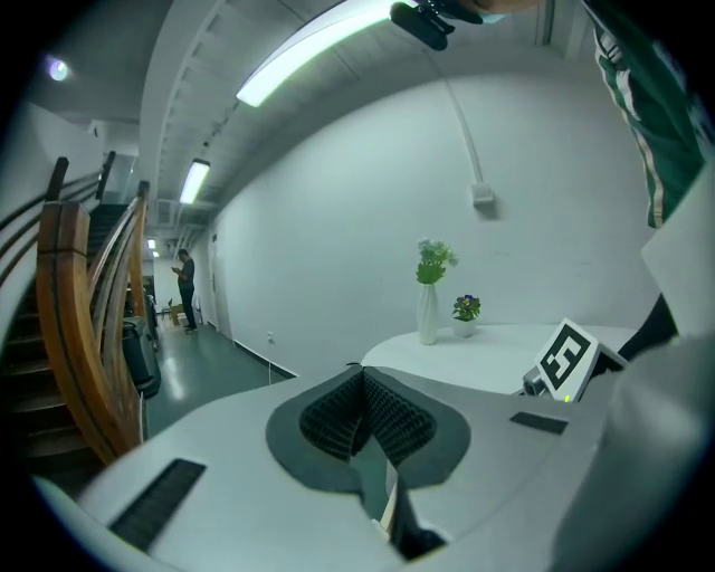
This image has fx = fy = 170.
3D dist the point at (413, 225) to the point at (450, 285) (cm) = 34
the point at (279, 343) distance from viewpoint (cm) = 146
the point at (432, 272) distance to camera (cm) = 52
